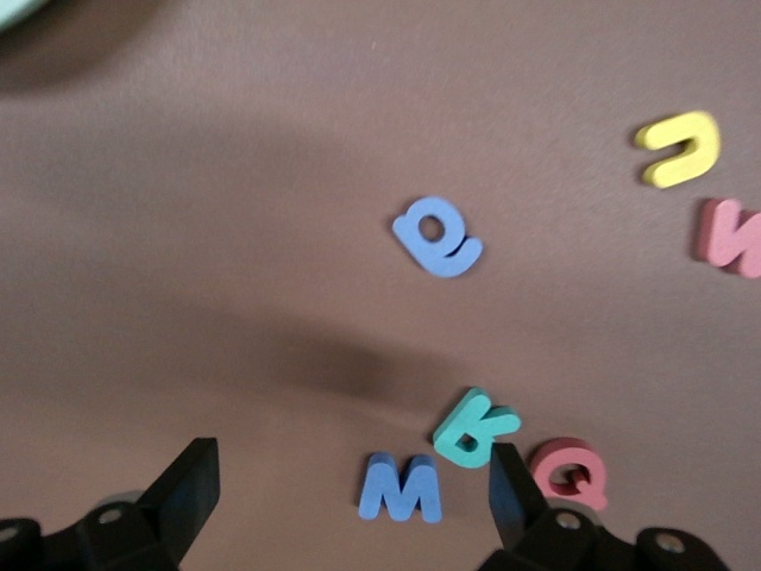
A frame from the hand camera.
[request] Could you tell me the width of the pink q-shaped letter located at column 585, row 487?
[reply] 1.3 inches
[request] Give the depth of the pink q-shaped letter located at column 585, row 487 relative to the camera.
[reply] 8.0 inches
